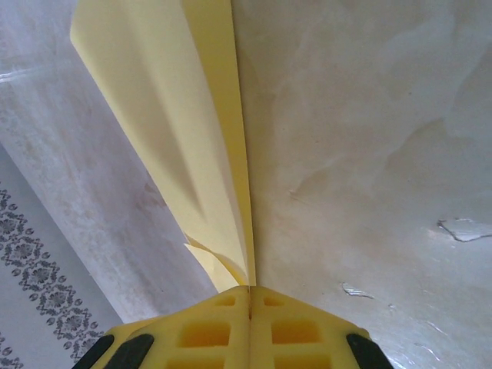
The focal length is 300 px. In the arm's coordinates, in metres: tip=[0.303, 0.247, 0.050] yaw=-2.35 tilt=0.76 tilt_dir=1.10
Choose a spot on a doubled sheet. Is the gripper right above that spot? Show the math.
Doubled sheet: at (173, 115)
Going straight down, the gripper lands at: (317, 232)
Error right in the image ≈ -0.071 m
Error up in the image ≈ 0.030 m
Image right, in the arm's axes = (cos(yaw), sin(yaw)) = (cos(-2.35), sin(-2.35)) = (-0.703, -0.711)
Image up, in the arm's axes = (-sin(yaw), cos(yaw)) = (0.711, -0.703)
Move = error right × image right + error up × image up = -0.071 × (-0.703, -0.711) + 0.030 × (0.711, -0.703) = (0.071, 0.029) m
New position = tip + move = (0.303, 0.247) + (0.071, 0.029) = (0.374, 0.276) m
Length of the move = √(0.071² + 0.029²) = 0.077 m
Lined up (within 0.02 m)? 0.077 ≥ 0.02, so no
